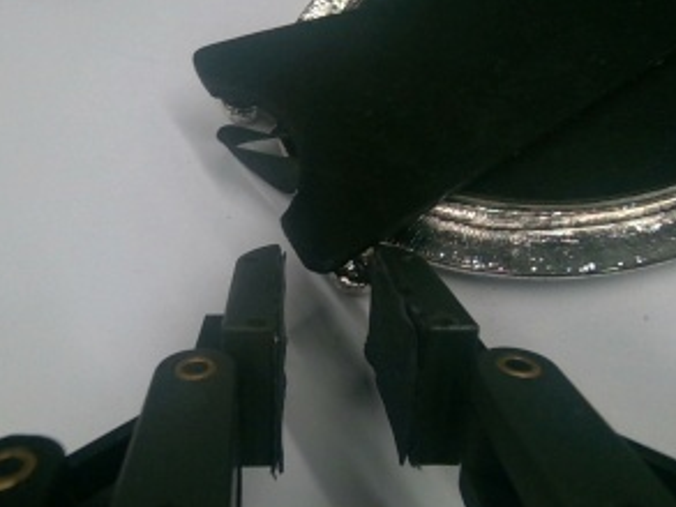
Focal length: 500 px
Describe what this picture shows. A dark two-fingered gripper is open on a pale surface, in front of a flat black object with a notched end and a shiny silver piece with a curved rim.
Which lies at a shorter distance from the camera: pixel (x=81, y=44) or pixel (x=317, y=397)? pixel (x=317, y=397)
Calculate the distance from pixel (x=522, y=344) to pixel (x=674, y=176). 0.057 meters
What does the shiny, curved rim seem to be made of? Silvery metal, or something metallic-looking
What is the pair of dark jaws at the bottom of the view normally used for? It is used for grasping and holding objects.
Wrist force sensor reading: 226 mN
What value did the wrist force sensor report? 226 mN
I need the actual distance from the point seen at (x=467, y=84) to pixel (x=84, y=268), not the on-screen one. 0.107 meters
